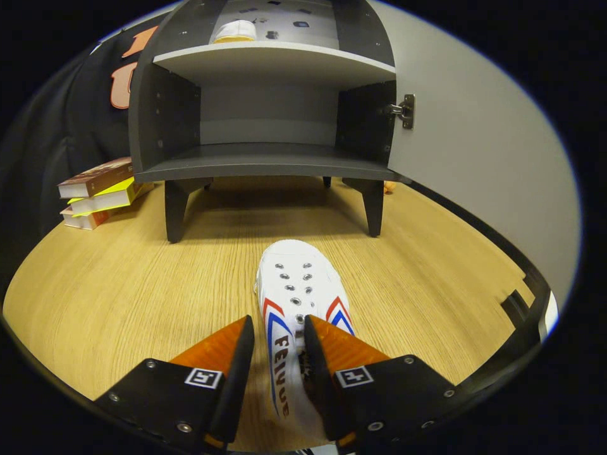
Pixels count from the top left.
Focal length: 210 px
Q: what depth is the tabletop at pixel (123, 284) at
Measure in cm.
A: Roughly 16.6 centimeters.
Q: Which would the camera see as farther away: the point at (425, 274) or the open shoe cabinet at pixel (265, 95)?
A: The open shoe cabinet at pixel (265, 95).
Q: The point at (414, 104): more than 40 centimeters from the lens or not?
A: No.
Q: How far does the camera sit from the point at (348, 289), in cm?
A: Roughly 21.9 centimeters.
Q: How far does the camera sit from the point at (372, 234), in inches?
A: Roughly 12.8 inches.
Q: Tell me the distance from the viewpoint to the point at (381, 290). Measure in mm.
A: Roughly 221 millimeters.
